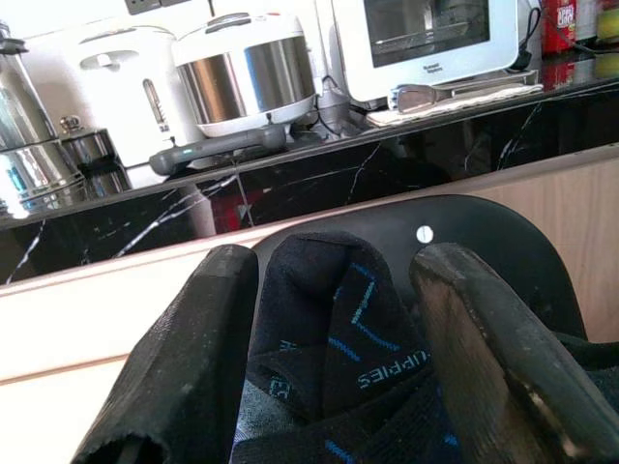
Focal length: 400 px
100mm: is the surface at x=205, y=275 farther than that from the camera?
No
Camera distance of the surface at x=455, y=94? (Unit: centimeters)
55.1cm
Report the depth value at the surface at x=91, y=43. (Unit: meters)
0.638m
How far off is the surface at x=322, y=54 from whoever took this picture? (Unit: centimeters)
92.7cm
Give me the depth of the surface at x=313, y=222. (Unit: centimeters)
44.4cm
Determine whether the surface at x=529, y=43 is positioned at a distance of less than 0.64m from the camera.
No
